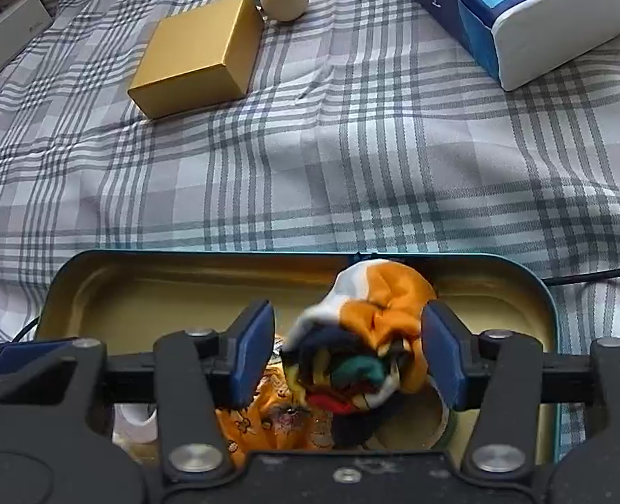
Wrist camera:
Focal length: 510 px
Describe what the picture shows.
A gripper holds a crumpled multicoloured cloth over a gold-coloured tray on a grey and white checked cloth, with a gold box and a blue and white box further back.
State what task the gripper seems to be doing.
It seems to be picking up a crumpled cloth from the tray or placing it there.
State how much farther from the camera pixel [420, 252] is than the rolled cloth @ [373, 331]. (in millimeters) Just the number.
89
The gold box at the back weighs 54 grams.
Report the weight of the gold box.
The gold box weighs 54 grams.
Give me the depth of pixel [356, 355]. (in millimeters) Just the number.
178
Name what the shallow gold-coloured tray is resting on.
A checked cloth
